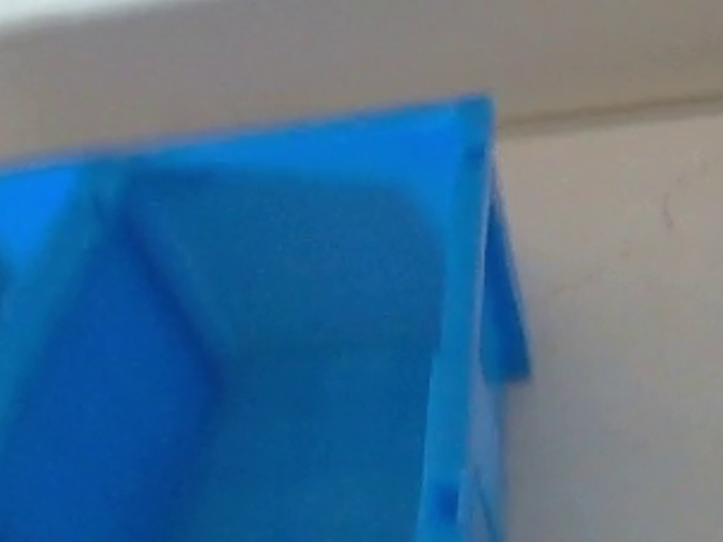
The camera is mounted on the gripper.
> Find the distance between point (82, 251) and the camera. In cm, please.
About 33.0 cm from the camera.
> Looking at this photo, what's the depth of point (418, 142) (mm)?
It's 344 mm away.
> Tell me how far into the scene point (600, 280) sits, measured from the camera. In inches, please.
16.1 in or so.
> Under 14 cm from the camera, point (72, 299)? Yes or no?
No
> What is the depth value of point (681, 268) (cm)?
About 40.1 cm.
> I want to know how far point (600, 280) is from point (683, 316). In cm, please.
They're about 4.2 cm apart.
